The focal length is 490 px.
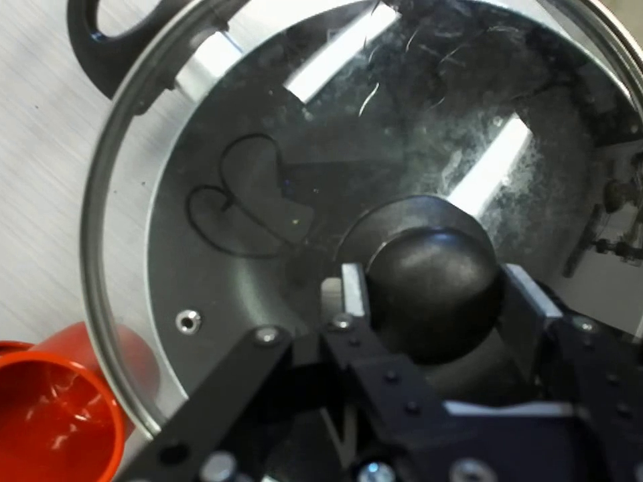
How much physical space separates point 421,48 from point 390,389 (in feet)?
0.478

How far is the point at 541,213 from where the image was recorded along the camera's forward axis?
0.675ft

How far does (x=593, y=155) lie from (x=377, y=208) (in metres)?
0.099

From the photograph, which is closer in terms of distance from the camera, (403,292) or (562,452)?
(562,452)

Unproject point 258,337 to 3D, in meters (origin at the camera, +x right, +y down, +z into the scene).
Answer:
(-0.015, 0.023, 0.116)

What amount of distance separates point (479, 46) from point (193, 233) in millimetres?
137

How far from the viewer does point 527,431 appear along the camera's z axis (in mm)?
90

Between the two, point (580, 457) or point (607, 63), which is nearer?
point (580, 457)

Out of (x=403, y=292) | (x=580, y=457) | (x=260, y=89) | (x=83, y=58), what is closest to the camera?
(x=580, y=457)

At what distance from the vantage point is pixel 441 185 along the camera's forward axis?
0.658 feet

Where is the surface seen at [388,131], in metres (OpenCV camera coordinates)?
(0.027, -0.044, 0.197)

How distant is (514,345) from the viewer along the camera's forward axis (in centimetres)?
15.0

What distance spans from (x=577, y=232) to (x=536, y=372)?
9.8 cm

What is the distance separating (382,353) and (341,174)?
0.101 meters

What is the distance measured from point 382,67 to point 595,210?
0.110 metres

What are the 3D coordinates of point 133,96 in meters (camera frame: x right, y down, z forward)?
(-0.072, -0.055, 0.191)

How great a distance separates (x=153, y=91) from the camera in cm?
19.2

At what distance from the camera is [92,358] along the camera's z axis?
0.943 feet

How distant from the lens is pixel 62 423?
0.351m

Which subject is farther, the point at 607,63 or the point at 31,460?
the point at 31,460

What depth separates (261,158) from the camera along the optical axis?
0.198 meters

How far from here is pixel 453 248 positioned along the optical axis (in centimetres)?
15.9

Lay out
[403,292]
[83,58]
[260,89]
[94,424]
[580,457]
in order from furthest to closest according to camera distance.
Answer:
[94,424] → [83,58] → [260,89] → [403,292] → [580,457]
